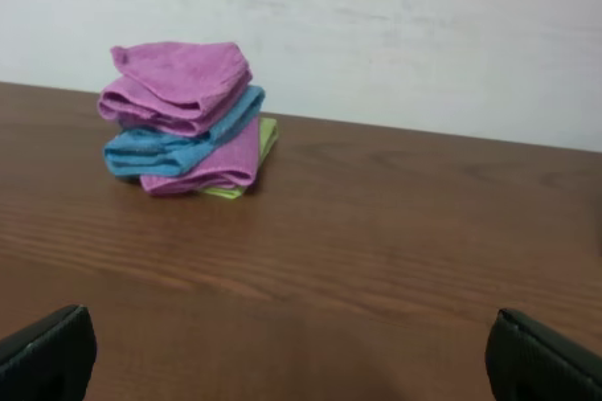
1. In which direction, right or left, would the light-blue soft cloth at (147,151) travel across the frame if it were taken away from the middle?
Left
2. Suppose the light-blue soft cloth at (147,151) gets flicked horizontally so it crosses the whole picture before leaving. Does it go right or left?
Right
